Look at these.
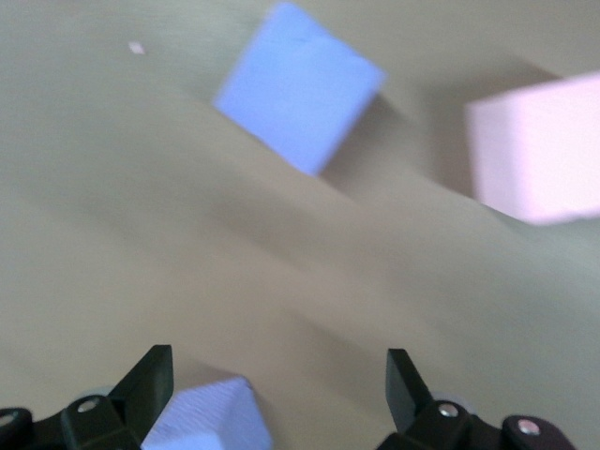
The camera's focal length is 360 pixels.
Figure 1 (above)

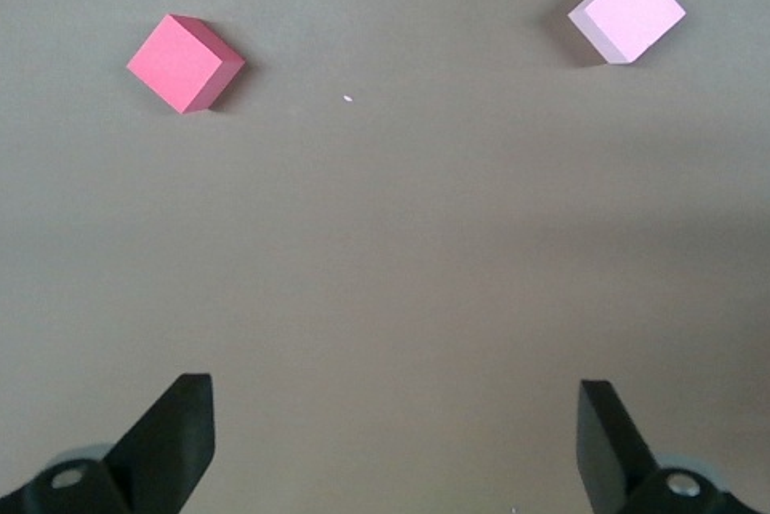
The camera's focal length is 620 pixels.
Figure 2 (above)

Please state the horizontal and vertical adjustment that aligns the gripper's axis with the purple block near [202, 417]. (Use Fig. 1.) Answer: 58 millimeters left, 72 millimeters down.
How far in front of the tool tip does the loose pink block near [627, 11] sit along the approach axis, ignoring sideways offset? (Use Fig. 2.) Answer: Around 352 millimeters.
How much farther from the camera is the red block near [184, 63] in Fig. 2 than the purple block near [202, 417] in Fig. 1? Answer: 276 millimeters.
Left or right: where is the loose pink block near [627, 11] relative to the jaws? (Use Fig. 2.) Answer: Right.
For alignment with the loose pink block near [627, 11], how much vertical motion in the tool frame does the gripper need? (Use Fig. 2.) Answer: 165 millimeters up.
